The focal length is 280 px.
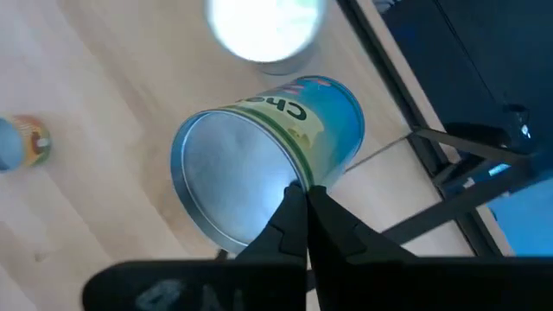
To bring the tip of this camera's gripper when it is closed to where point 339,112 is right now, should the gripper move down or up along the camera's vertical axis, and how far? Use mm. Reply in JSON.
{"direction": "up", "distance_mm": 40}

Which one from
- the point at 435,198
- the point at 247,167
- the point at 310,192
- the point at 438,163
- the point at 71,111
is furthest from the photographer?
the point at 71,111

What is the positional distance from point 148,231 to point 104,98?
166mm

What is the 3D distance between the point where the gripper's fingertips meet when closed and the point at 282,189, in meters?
0.012

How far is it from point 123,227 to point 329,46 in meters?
0.319

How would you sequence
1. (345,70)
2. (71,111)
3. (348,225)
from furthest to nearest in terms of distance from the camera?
(71,111), (345,70), (348,225)

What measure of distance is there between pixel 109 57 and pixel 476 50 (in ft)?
2.897

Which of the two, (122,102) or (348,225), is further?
(122,102)

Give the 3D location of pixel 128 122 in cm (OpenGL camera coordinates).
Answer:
(-17.1, 3.6, -32.3)

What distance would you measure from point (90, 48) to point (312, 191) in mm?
334

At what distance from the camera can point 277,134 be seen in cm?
10.2

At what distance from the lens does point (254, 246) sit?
6.2cm

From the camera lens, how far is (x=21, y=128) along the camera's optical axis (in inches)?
12.18

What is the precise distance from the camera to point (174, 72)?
0.264 meters

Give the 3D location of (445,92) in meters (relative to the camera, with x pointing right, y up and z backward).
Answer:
(0.465, 0.167, -0.761)

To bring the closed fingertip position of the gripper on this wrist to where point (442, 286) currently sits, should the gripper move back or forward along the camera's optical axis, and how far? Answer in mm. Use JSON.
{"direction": "back", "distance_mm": 76}

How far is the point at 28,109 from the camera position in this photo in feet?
1.090

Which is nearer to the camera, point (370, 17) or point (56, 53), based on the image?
point (370, 17)

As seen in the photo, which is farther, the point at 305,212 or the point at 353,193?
the point at 353,193

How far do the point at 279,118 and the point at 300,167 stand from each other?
2.2 centimetres

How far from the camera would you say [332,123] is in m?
0.135

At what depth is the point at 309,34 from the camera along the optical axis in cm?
15.6

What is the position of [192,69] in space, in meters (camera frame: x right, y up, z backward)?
(-0.078, 0.079, -0.262)

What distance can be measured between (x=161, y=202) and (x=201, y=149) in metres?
0.248

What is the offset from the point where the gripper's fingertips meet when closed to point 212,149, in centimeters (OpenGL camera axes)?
(-3.8, 2.1, -1.2)

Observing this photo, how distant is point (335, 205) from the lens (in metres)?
0.087

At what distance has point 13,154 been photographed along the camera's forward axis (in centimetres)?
31.4
